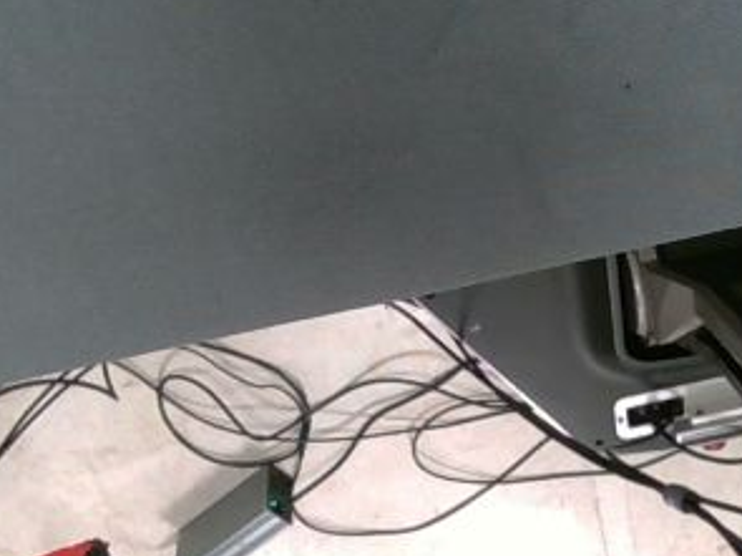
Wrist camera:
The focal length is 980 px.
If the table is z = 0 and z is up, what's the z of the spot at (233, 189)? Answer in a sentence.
Relative to the table, the height of the spot at (233, 189) is 0.0 cm.
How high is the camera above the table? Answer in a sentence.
The camera is 19.8 cm above the table.
